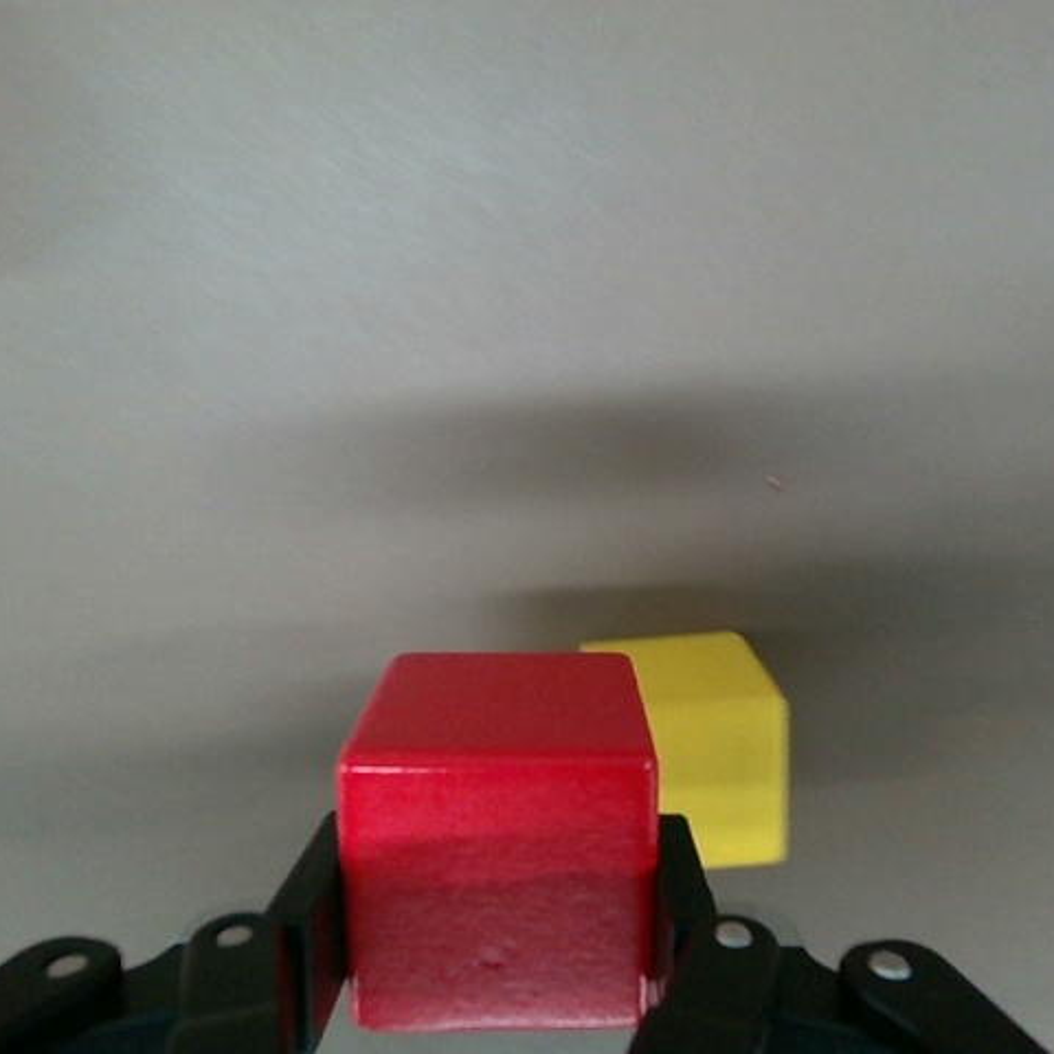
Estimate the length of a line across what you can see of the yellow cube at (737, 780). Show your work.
Actual size ≈ 6.8 cm
Opposite edges: (666, 638), (779, 864)
Size in the image = √((779 - 666)² + (864 - 638)²) = 253 px
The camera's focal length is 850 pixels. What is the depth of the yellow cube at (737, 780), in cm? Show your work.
Distance from the camera = focal length × actual size / size in the image = 850 × 6.8 / 253 = 22.8 cm
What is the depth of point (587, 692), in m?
0.159
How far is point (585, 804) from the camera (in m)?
0.134
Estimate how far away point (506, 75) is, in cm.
22.0
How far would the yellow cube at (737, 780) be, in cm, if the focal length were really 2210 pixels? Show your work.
Distance from the camera = focal length × actual size / size in the image = 2210 × 6.8 / 253 = 59.4 cm
